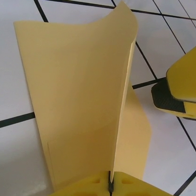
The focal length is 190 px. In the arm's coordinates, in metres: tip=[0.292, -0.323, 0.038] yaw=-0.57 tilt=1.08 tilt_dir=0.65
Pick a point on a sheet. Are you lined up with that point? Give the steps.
Sheet: pixel (76, 103)
Going straight down, the gripper lands at: (85, 187)
Offset right in the image ~ -0.013 m
Offset up in the image ~ 0.056 m
Image right, in the arm's axes = (cos(yaw), sin(yaw)) = (cos(-0.57), sin(-0.57)) = (0.842, -0.540)
Image up, in the arm's axes = (-sin(yaw), cos(yaw)) = (0.540, 0.842)
Move = offset right * image right + offset up * image up = -0.013 * (0.842, -0.540) + 0.056 * (0.540, 0.842) = (0.019, 0.054) m
New position = tip + move = (0.292, -0.323) + (0.019, 0.054) = (0.311, -0.269) m
Length of the move = sqrt(0.019**2 + 0.054**2) = 0.057 m
Lined up (within 0.02 m)? 0.057 >= 0.02, so no
